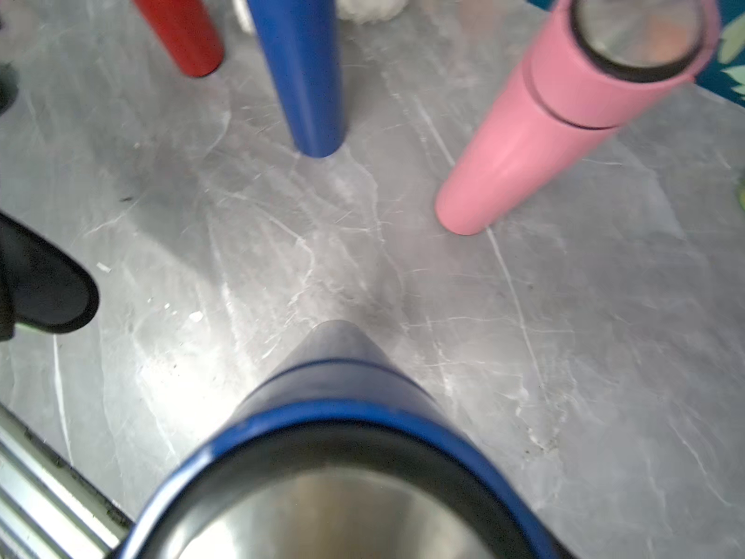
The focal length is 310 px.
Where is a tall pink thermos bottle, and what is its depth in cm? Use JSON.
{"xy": [610, 53], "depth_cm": 13.1}
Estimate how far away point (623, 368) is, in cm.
31.3
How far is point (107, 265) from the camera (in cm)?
36.4
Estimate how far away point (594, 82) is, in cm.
13.5
